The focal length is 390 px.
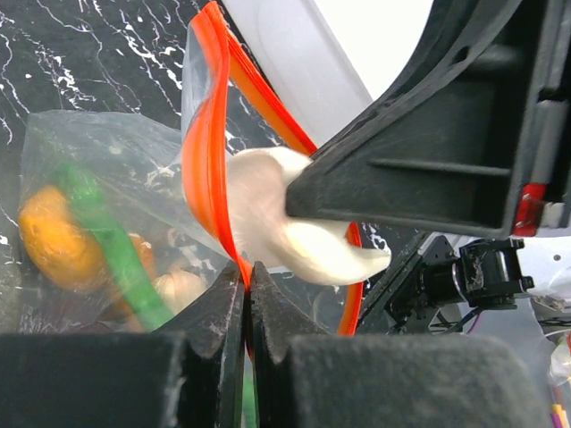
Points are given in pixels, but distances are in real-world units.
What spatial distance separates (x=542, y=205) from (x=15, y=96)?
40.1cm

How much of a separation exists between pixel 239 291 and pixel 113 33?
41.7 centimetres

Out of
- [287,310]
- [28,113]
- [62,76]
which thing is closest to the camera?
[287,310]

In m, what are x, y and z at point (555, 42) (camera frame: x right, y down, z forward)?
(0.087, -0.055, 0.131)

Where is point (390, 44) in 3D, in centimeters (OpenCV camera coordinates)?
(17.5, -28.4, 66.3)

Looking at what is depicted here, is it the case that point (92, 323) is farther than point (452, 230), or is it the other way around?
point (92, 323)

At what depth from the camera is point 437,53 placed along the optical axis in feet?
0.53

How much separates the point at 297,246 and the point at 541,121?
0.09 m

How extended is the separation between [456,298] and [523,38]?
1.537 ft

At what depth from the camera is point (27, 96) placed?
13.30 inches

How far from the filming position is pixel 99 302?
0.31 meters

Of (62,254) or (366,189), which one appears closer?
(366,189)

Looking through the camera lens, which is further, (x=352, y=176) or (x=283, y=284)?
(x=283, y=284)

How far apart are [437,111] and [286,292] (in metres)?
0.33

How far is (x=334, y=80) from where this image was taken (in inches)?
17.20

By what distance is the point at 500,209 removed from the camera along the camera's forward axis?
143 mm

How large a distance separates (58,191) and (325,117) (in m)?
0.31

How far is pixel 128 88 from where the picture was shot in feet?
1.32

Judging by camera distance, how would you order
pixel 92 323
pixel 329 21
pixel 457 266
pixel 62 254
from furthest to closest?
pixel 457 266 > pixel 329 21 > pixel 92 323 > pixel 62 254

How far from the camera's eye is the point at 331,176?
0.479 feet

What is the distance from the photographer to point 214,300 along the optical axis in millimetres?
98

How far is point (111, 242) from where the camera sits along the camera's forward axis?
30.0 centimetres

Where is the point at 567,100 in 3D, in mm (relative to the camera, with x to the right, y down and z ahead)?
(95, -38, 137)
